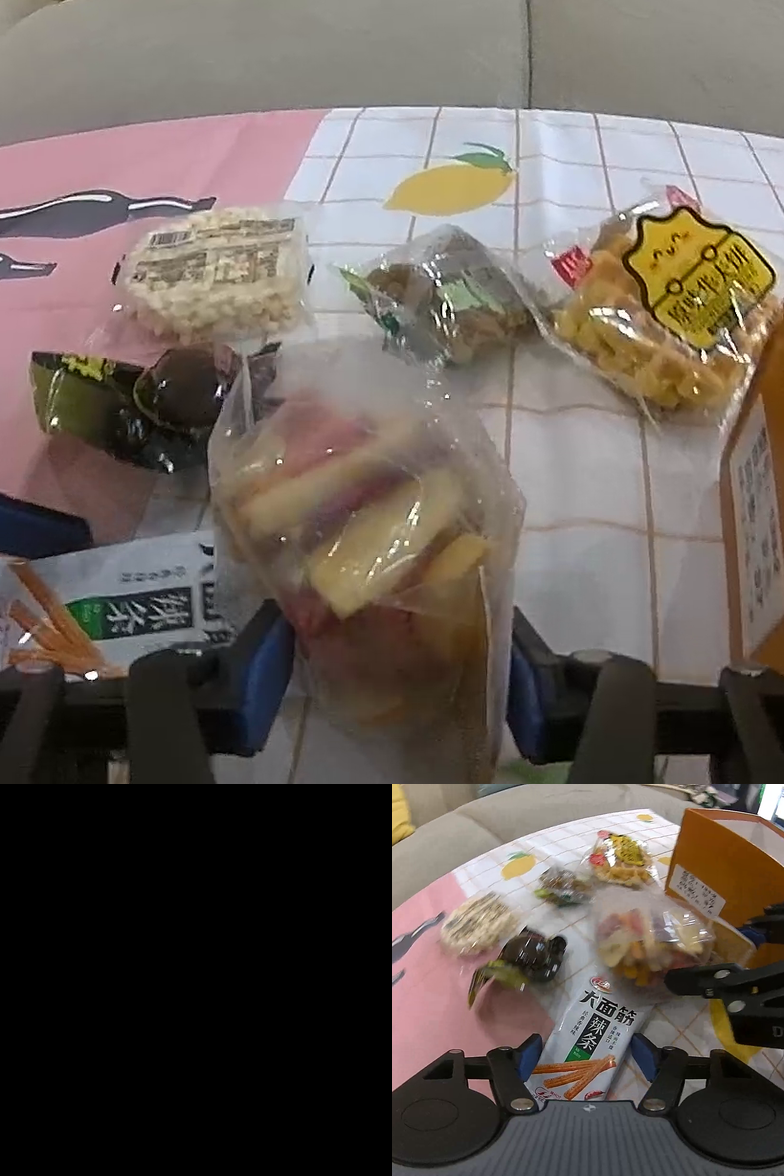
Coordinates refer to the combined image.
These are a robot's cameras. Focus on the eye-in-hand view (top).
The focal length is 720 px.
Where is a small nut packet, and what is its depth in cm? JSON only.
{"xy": [453, 296], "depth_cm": 23.8}
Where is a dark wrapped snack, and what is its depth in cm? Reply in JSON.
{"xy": [157, 406], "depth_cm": 22.1}
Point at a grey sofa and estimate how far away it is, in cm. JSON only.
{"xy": [502, 18], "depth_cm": 53.1}
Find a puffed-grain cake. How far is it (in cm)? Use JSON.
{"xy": [219, 276], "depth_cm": 27.2}
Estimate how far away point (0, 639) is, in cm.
17.7
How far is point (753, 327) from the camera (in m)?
0.231
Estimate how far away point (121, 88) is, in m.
0.486
